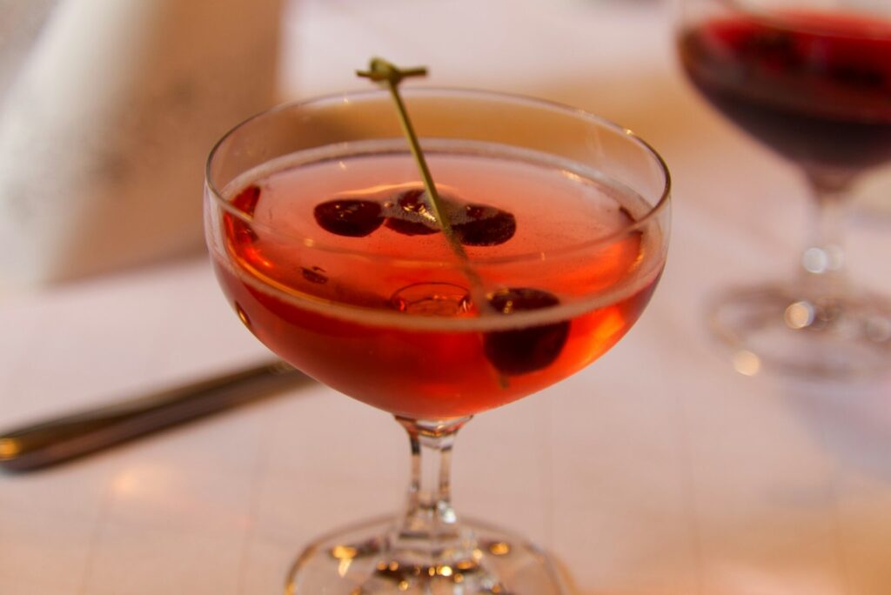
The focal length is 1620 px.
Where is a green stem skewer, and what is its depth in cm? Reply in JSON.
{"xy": [393, 82], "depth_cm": 33.8}
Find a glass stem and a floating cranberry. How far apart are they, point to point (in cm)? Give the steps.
Glass stem: at (430, 498), depth: about 37.0 cm
Floating cranberry: at (525, 338), depth: about 30.5 cm
Gap across the image: about 4.2 cm
Depth gap = 37.0 - 30.5 = 6.5 cm
Distance = sqrt(gap across the image^2 + depth gap^2) = sqrt(4.2^2 + 6.5^2) = 7.7 cm
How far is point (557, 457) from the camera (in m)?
0.402
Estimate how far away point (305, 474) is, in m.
0.391
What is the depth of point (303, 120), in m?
0.355
